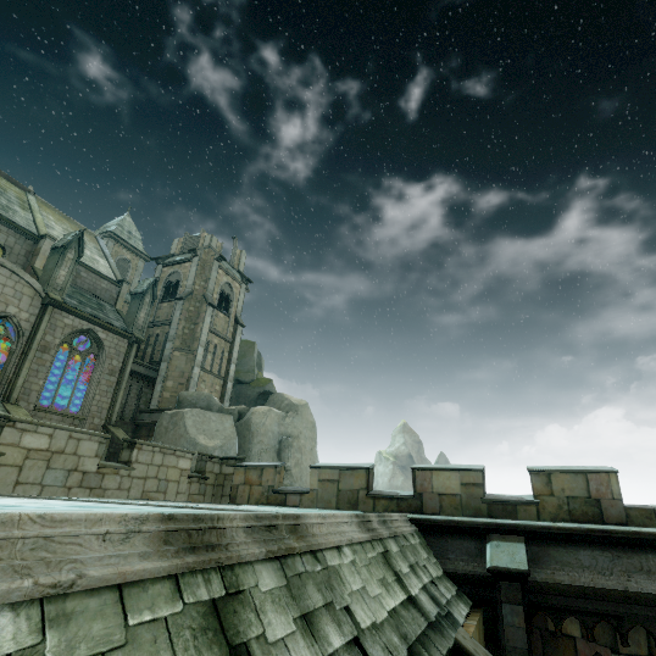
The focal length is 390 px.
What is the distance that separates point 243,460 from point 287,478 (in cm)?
1503

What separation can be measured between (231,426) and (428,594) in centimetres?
2340

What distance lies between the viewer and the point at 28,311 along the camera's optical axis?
23108mm

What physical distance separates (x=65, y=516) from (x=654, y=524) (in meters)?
13.2

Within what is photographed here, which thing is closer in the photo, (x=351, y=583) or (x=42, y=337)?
(x=351, y=583)

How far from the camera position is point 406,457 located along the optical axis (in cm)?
7463

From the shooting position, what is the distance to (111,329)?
27484mm

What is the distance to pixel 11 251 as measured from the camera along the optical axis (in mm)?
25809

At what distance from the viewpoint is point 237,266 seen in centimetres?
3944

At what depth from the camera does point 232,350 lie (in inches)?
1391

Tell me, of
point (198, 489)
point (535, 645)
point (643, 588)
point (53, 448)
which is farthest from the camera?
point (198, 489)

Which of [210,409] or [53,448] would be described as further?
[210,409]

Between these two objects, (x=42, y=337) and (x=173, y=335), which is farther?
(x=173, y=335)

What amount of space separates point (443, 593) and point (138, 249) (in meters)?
48.0

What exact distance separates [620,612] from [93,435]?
13.1 meters

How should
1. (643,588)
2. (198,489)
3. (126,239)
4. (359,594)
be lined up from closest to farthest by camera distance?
(359,594) → (643,588) → (198,489) → (126,239)

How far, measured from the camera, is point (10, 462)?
9.68m

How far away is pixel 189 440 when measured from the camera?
25.3m

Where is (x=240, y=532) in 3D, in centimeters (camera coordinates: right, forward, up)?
(-78, 361, -187)

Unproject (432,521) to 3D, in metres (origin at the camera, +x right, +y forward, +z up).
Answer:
(2.37, 8.67, -4.37)

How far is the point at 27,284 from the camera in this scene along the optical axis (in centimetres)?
2321

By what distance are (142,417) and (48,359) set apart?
7.57 meters

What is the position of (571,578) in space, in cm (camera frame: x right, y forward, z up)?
(473, 729, -487)
